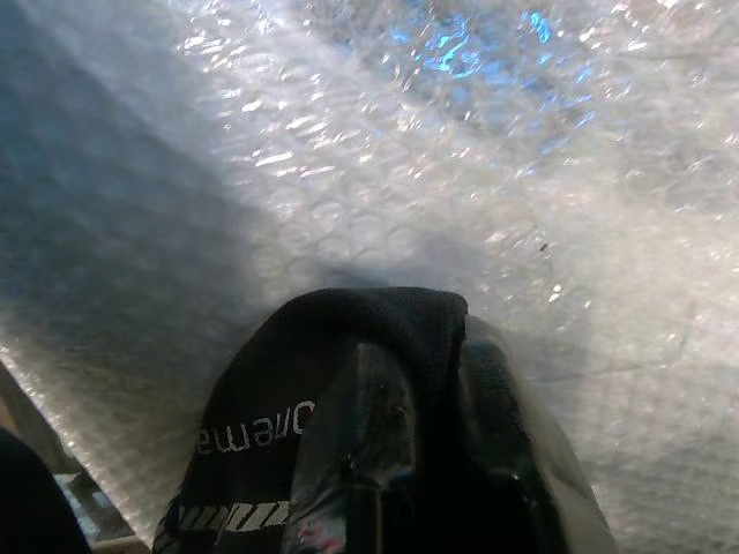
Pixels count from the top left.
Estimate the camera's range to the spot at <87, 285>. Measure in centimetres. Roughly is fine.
12 centimetres or so.
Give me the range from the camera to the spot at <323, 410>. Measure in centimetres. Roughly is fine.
7 centimetres from the camera.
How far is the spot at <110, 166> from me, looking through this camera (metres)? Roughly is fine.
Estimated at 0.11 metres.
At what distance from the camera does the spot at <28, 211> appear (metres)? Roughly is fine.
Roughly 0.11 metres from the viewpoint.
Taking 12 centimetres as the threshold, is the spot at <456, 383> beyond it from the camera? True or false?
false
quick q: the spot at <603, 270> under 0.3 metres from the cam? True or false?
true
